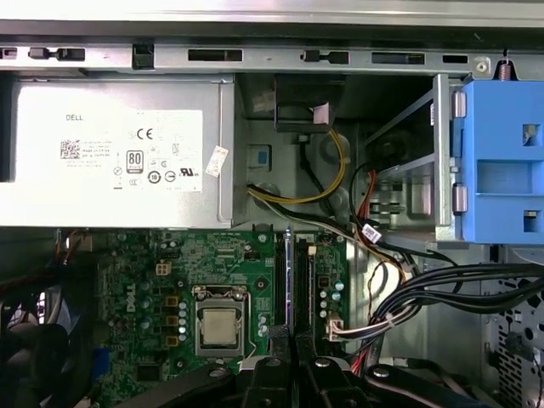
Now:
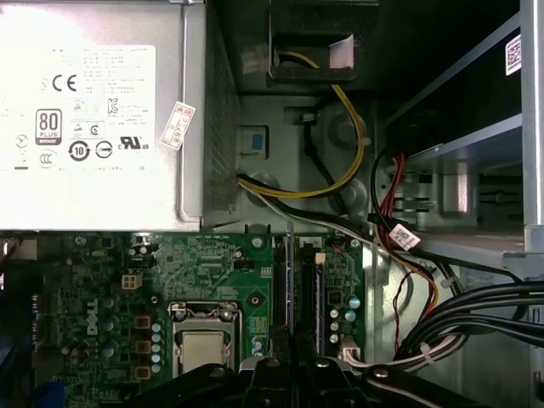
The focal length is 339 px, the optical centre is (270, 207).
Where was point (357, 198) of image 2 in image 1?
[342, 202]
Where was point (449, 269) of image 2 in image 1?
[410, 259]
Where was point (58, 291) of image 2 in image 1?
[103, 277]
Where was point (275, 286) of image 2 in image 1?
[277, 273]
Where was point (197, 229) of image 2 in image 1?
[229, 227]
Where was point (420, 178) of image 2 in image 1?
[393, 187]
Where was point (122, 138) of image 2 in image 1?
[181, 169]
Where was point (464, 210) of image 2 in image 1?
[428, 212]
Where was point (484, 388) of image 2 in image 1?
[444, 355]
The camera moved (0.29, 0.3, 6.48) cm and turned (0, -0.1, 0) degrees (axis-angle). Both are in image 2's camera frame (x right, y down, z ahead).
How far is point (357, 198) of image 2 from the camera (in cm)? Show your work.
Match in image 1: (342, 202)
Lens distortion: small
With the camera's turn undone = (342, 202) rotated by (0, 0.1, 0) degrees = (343, 202)
Shift in x = 343 - 357 = -14 px
Pixels from centre = 343 - 270 = 73 px
Depth = (focal length * move right - pixels from centre * move ahead) / shift = (339 * 0.29 - 73 * 6.48) / (-14) = (98.31 - 473.04) / (-14) = -374.73 / (-14) = 26.8 cm
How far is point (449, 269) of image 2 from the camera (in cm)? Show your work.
Match in image 1: (410, 259)
Lens distortion: small
With the camera's turn undone = (410, 259) rotated by (0, 0.1, 0) degrees = (411, 259)
Shift in x = 411 - 449 = -38 px
Pixels from centre = 411 - 270 = 141 px
Depth = (focal length * move right - pixels from centre * move ahead) / shift = (339 * 0.29 - 141 * 6.48) / (-38) = (98.31 - 913.68) / (-38) = -815.37 / (-38) = 21.5 cm
